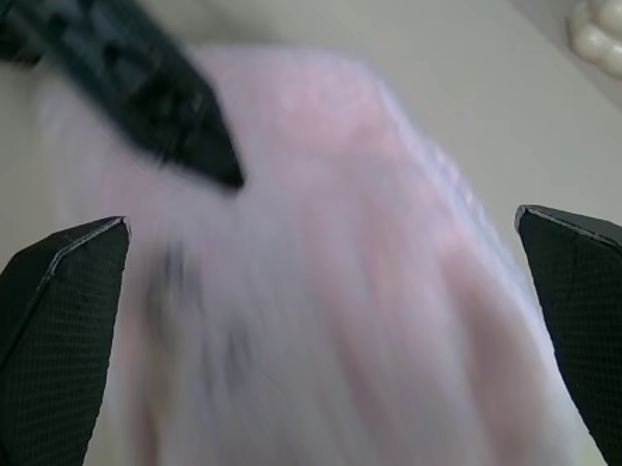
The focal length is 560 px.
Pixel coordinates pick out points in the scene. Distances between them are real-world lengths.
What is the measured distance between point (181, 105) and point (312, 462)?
0.107 m

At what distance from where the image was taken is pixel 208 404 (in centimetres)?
14.8

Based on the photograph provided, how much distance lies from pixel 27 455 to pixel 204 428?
8.5cm

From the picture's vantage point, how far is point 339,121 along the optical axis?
0.757 feet

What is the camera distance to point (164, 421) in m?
0.141

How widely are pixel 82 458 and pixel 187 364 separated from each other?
75 millimetres

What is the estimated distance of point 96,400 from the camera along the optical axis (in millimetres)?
83

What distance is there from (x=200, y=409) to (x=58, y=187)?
0.261 feet

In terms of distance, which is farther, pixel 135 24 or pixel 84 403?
pixel 135 24

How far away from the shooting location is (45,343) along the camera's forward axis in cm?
6.7

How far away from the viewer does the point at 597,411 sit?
8.3 cm

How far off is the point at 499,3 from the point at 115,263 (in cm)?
48.6

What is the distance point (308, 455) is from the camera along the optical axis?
5.88 inches

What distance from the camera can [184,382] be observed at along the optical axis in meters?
0.149

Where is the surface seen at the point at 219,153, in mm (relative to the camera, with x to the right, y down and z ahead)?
(-30, -26, 177)

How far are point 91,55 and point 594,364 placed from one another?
0.456 ft

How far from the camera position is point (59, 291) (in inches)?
2.82

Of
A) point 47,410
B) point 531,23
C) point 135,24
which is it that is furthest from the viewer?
point 531,23

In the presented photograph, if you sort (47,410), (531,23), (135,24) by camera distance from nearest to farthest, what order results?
(47,410) → (135,24) → (531,23)

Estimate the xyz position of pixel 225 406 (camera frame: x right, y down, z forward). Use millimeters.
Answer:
(-23, 46, 149)

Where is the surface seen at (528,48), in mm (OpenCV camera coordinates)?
(174, -148, 445)

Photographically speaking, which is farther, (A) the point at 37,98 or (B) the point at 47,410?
(A) the point at 37,98
